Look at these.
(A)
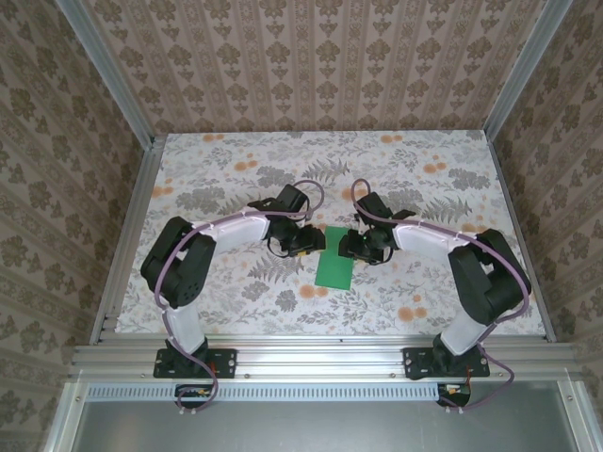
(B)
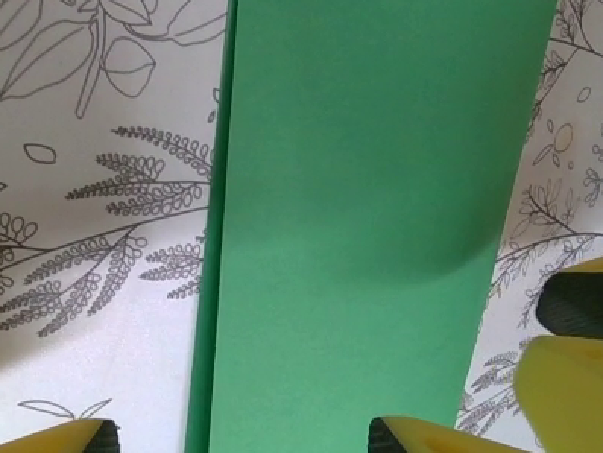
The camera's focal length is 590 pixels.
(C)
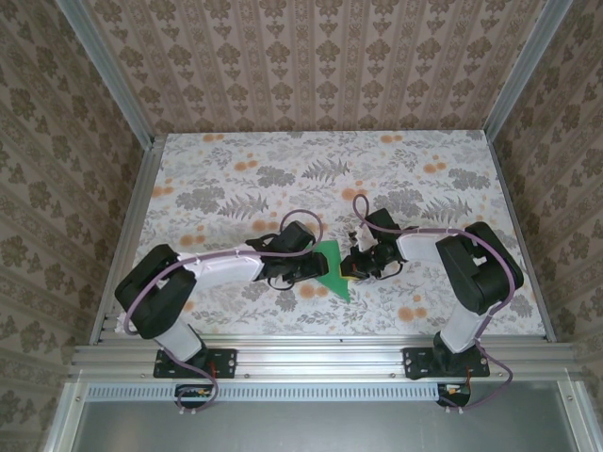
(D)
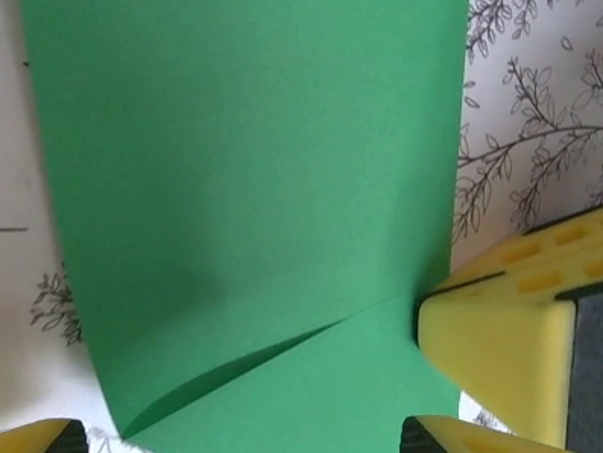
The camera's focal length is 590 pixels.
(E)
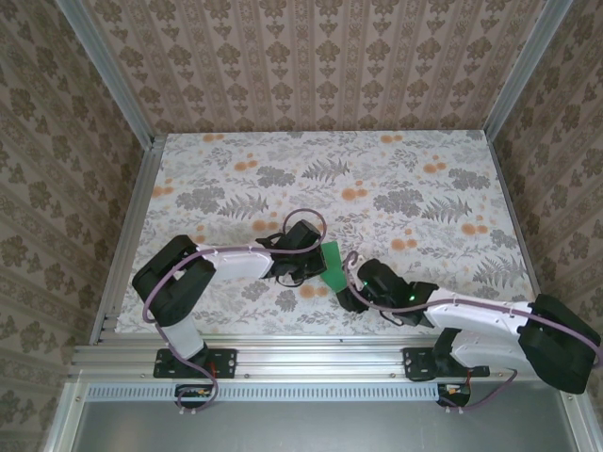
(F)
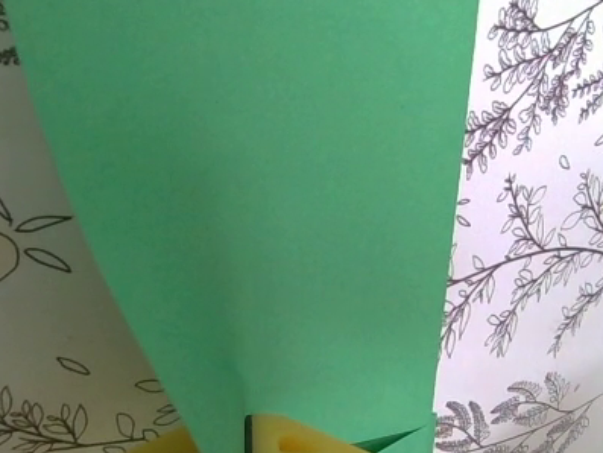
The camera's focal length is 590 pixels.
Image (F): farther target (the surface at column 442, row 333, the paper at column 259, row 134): The surface at column 442, row 333
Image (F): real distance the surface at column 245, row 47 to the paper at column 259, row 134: 0.013m
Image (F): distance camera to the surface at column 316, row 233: 0.103m
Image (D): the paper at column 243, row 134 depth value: 0.113m
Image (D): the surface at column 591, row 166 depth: 0.184m
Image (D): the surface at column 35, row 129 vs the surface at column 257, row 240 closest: The surface at column 35, row 129
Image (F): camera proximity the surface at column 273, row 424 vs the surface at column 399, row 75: The surface at column 273, row 424
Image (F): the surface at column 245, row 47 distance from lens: 0.086m
